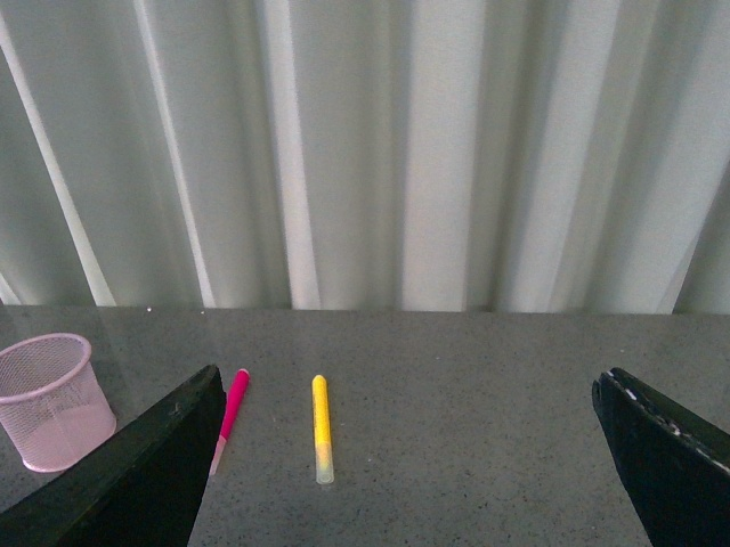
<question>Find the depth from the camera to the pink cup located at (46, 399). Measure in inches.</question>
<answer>Depth: 14.8 inches.</answer>
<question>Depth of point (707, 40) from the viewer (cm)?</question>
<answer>48.0 centimetres or so.</answer>
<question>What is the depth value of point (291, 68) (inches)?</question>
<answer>It's roughly 19.5 inches from the lens.</answer>
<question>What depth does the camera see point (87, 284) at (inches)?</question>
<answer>Maybe 27.3 inches.</answer>
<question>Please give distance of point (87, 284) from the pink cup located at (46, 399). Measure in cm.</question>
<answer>It's about 36.8 centimetres.</answer>
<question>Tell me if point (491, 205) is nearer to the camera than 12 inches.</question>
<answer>No</answer>
